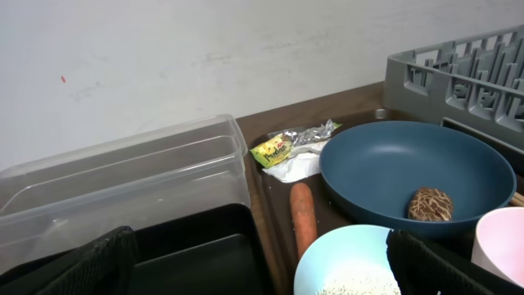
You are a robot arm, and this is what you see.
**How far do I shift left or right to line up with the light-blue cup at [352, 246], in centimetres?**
8.3 centimetres to the right

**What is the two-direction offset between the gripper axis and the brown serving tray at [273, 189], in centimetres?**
1.4 centimetres to the right / 14.7 centimetres down

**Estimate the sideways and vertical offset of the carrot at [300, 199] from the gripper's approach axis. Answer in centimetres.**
4.4 centimetres to the right / 12.2 centimetres down

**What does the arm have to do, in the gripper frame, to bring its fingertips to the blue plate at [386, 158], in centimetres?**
17.9 centimetres to the right / 11.2 centimetres down / 27.0 centimetres forward

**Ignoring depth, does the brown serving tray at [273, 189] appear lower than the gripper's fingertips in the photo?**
no

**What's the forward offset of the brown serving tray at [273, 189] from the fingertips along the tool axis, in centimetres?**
24.2 centimetres

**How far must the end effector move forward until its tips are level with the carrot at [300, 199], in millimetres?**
186 millimetres

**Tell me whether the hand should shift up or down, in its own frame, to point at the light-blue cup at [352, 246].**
down

